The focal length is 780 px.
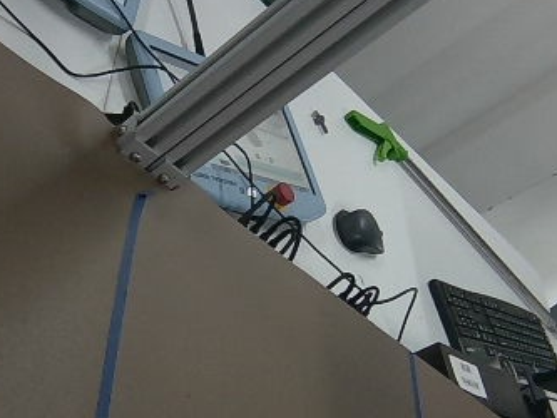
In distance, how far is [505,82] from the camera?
8.779 ft

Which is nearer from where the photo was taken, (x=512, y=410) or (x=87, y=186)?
(x=87, y=186)

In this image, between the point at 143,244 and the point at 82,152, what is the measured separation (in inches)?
3.42

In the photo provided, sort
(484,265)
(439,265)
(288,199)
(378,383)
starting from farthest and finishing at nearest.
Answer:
(484,265), (439,265), (288,199), (378,383)

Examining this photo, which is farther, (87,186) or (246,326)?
(246,326)

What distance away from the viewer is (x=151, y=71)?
89.6 cm

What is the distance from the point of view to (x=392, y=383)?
819 millimetres

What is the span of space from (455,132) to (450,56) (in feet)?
1.156

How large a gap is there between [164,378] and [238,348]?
0.324 feet

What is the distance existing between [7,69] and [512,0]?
245.0 centimetres

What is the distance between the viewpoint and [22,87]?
59.3cm

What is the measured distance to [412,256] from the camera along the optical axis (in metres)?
1.311

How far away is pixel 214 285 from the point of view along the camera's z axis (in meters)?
0.660

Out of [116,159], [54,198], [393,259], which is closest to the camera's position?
[54,198]

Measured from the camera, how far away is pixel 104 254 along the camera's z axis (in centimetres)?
57.0

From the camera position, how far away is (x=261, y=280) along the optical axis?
2.367ft

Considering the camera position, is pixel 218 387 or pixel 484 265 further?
pixel 484 265

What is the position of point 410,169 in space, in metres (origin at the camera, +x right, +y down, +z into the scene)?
(0.246, -0.072, 1.492)

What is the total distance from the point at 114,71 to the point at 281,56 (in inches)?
14.07

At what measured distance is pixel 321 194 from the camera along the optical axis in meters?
1.167

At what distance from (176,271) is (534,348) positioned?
105.2 centimetres

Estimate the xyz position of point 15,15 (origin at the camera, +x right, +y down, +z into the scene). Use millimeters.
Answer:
(-273, -201, 806)

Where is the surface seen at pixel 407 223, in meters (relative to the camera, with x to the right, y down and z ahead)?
(0.221, 0.026, 1.366)
